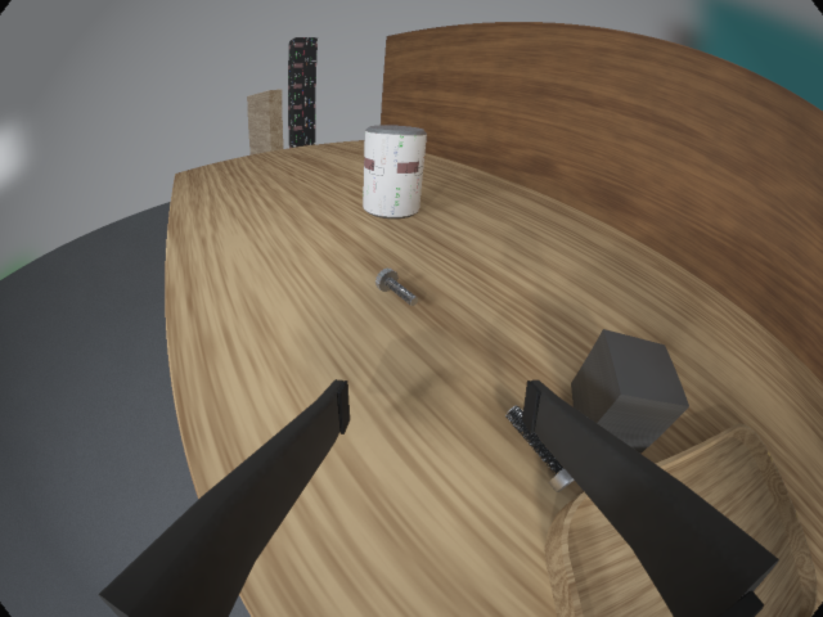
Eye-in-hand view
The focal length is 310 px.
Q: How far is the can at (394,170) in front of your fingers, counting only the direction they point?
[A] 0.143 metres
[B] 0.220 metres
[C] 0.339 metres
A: B
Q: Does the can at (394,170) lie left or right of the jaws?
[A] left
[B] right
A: A
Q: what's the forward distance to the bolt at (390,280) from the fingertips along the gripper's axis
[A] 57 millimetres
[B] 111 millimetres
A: B
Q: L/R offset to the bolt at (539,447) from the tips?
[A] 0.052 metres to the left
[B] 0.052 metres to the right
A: B
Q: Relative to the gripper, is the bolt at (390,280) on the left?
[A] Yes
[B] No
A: A
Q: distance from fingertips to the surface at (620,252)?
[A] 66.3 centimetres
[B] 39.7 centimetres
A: B
